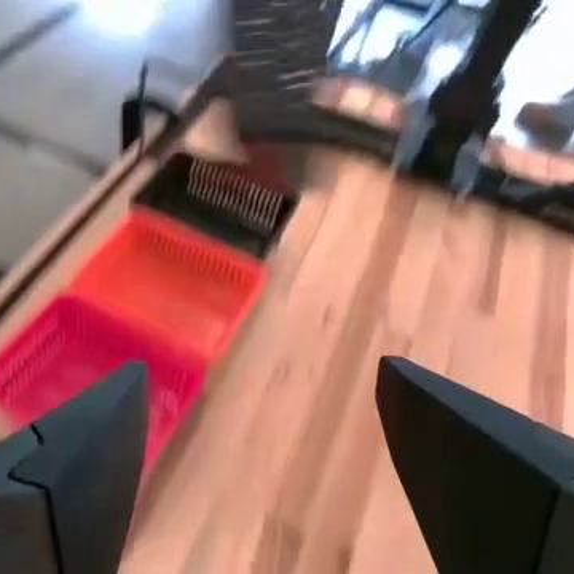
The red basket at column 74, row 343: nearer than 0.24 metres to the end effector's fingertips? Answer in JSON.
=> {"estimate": false}
